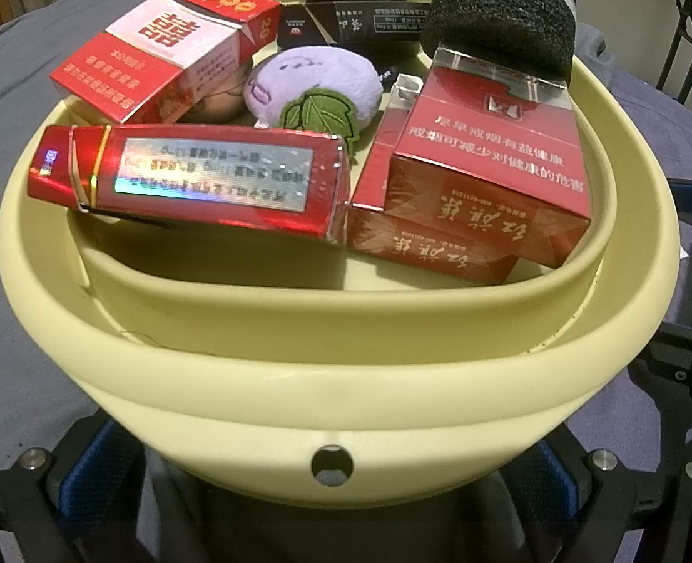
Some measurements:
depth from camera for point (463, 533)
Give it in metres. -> Around 0.080 m.
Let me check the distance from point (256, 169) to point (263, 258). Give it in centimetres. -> Around 4.0 cm.
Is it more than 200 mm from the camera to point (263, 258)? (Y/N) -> N.
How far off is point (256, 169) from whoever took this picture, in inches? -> Around 2.7 in.
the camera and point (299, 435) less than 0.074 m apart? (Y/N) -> Y.
